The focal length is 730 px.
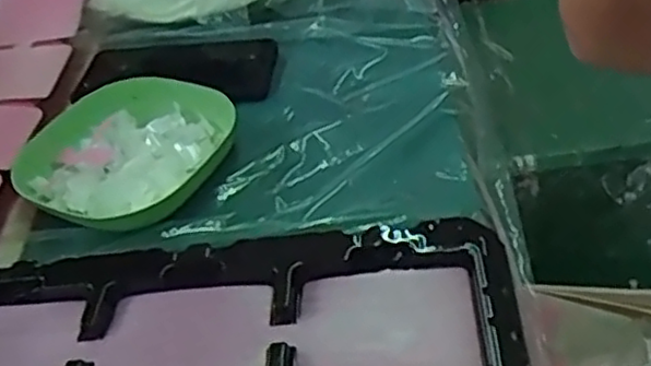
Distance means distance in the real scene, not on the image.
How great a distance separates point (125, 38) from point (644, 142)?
0.750 m

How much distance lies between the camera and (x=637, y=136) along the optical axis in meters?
1.051

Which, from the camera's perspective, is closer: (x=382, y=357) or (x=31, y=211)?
(x=382, y=357)

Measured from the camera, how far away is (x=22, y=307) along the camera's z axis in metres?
0.420

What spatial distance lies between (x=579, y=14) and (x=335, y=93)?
0.770ft

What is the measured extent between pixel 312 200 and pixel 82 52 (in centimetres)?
33.1

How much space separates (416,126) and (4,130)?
324 millimetres

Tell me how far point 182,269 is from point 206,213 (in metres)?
0.079

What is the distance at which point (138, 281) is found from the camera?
0.415 meters

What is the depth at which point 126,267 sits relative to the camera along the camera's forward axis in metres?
0.421

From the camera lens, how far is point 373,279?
1.289 feet

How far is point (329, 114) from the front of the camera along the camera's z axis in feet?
1.802

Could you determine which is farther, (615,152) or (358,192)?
(615,152)

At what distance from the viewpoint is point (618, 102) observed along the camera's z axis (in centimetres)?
106.4

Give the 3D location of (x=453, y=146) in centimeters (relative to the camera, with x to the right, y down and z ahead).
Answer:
(9.0, -2.5, 51.0)

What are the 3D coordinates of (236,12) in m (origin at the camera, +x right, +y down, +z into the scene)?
(-0.079, -0.151, 0.647)

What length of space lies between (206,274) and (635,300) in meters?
0.784

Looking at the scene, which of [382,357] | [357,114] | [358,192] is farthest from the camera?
[357,114]

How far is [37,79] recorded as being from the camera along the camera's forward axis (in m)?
0.681

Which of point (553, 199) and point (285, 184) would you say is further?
point (553, 199)

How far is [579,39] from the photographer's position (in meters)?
0.403

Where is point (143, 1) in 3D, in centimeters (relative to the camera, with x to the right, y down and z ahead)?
(-16.8, -16.8, 67.5)

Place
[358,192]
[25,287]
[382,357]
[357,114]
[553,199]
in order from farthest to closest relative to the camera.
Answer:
[553,199], [357,114], [358,192], [25,287], [382,357]
